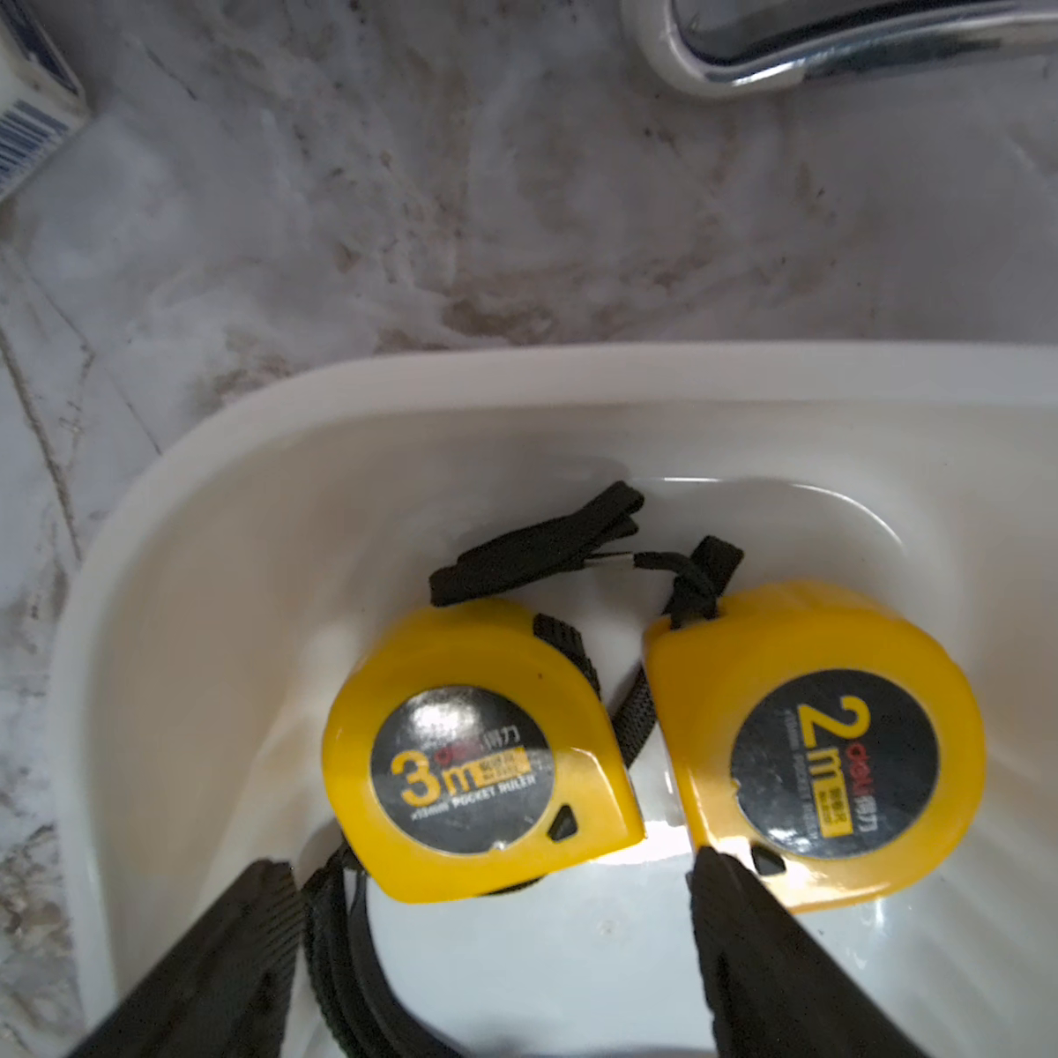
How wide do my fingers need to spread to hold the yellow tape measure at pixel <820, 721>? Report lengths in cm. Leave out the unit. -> 5.3
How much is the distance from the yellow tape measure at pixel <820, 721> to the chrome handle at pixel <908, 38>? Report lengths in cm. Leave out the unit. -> 11.3
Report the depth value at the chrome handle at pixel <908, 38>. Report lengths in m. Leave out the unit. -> 0.103
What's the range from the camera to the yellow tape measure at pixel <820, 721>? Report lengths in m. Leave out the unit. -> 0.106
